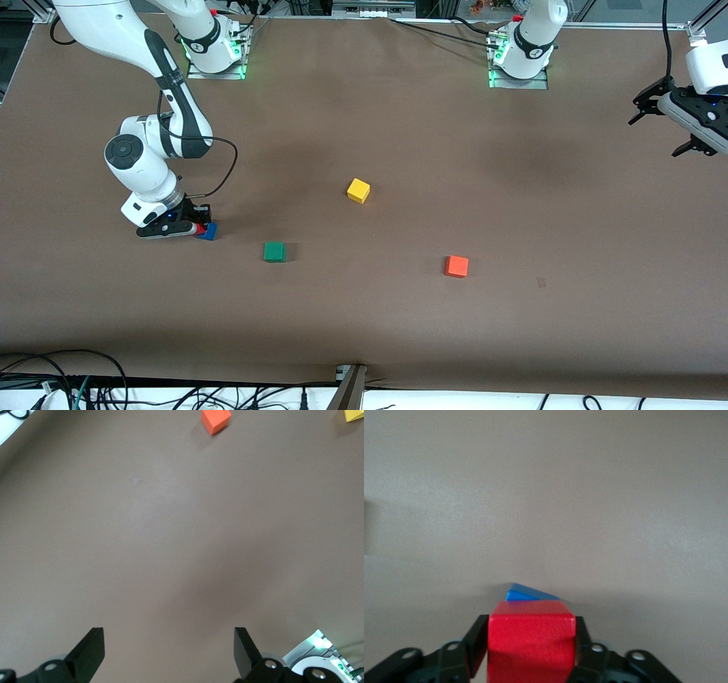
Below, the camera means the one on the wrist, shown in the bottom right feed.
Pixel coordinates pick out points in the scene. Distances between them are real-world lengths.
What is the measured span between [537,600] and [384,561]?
0.16 m

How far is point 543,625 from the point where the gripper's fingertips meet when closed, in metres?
0.04

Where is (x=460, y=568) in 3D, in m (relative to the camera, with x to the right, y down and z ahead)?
(-0.087, 0.021, 0.218)

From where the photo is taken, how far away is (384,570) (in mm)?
213

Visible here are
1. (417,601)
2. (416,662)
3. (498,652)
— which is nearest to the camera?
(416,662)

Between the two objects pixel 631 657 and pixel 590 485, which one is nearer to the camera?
pixel 631 657

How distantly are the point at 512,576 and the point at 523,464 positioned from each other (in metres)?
0.11

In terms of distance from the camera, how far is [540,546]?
224 mm

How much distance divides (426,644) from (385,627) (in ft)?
0.14

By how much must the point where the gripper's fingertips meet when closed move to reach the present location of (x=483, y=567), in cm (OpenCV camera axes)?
(-5.3, -4.0, 5.6)

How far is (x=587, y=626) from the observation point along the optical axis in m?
0.23

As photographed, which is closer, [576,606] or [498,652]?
[498,652]

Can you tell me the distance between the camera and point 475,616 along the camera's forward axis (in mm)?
218

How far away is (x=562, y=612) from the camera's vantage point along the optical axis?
0.14 metres

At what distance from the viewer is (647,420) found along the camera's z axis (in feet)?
0.77

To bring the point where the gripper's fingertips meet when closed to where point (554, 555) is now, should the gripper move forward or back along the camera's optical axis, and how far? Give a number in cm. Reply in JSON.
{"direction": "forward", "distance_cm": 6.1}

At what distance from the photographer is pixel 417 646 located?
0.700ft

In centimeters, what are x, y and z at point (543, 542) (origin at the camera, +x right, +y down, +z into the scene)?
(-0.4, -0.5, 22.4)

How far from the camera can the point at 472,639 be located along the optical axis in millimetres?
124

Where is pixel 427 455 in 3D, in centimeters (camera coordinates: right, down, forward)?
(-12.0, -9.2, 21.8)

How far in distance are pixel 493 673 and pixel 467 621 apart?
10.1 cm

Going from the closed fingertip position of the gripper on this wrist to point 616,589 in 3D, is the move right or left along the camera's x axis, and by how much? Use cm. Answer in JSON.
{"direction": "right", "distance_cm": 8.3}

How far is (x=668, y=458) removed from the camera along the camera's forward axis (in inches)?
9.26

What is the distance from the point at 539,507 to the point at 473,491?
0.07m

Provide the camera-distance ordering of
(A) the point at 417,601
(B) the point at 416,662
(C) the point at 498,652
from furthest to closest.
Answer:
(A) the point at 417,601 > (C) the point at 498,652 > (B) the point at 416,662

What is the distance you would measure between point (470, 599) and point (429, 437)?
167mm
